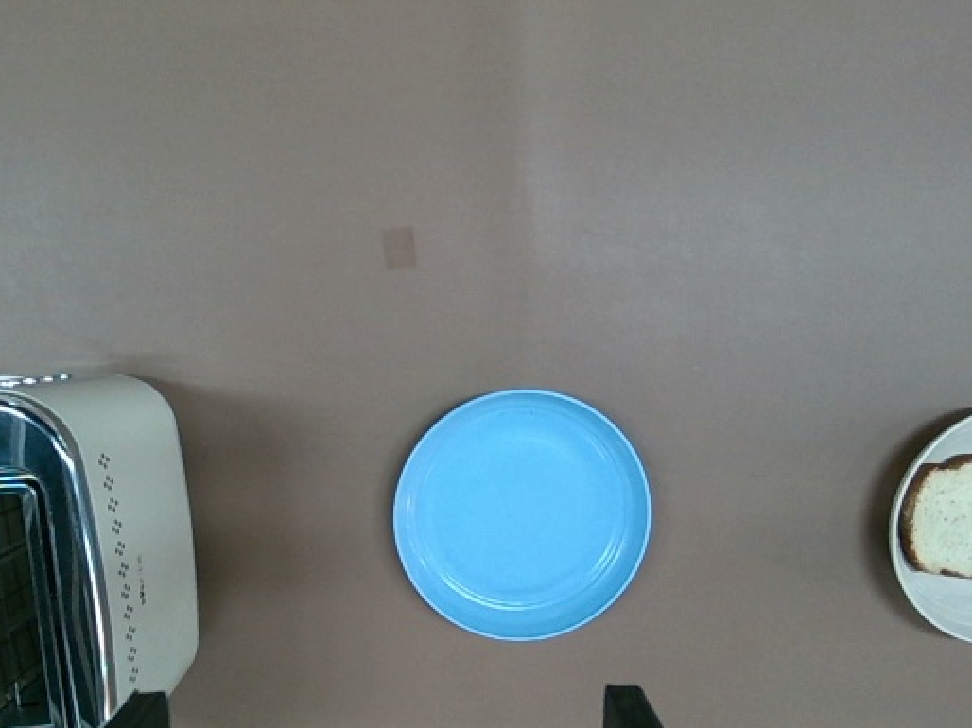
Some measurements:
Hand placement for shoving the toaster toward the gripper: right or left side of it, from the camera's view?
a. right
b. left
b. left
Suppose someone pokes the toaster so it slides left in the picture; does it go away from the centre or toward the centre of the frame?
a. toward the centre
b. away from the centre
b. away from the centre
